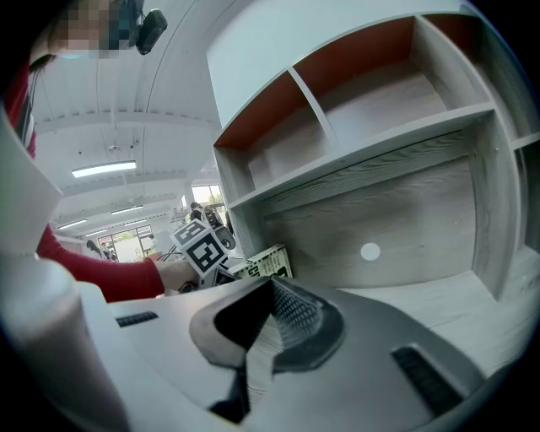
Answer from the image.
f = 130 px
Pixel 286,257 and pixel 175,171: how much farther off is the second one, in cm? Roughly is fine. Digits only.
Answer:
257
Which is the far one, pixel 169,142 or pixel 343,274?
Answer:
pixel 169,142
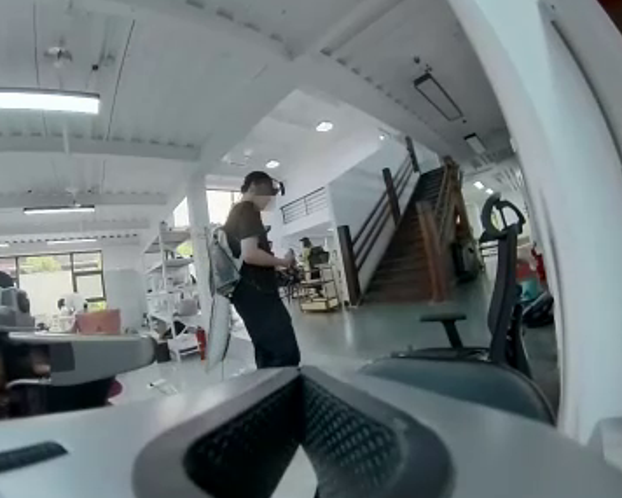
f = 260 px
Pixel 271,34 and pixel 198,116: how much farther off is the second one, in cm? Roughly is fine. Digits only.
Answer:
89
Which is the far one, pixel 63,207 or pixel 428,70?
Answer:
pixel 63,207
